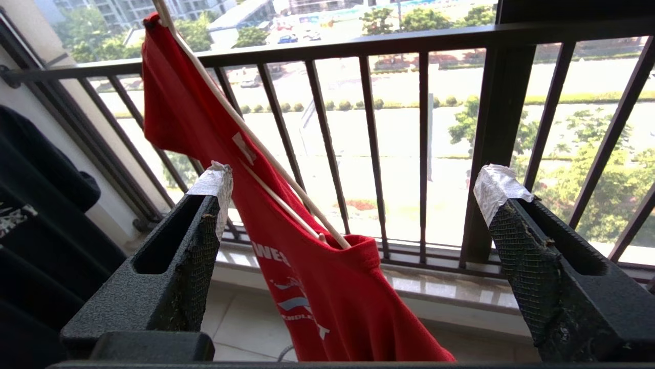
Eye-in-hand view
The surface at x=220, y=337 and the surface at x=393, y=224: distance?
93.7 centimetres
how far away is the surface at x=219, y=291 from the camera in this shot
Somewhere near 163.7 centimetres.
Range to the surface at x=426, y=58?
69.2 centimetres, roughly.
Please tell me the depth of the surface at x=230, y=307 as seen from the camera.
Somewhere near 156.3 centimetres.
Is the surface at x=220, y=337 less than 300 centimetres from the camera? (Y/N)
Y.
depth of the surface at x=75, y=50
The depth is 110.3 centimetres.
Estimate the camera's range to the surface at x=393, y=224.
It's about 112.0 centimetres away.
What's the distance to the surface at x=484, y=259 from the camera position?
About 105.4 centimetres.
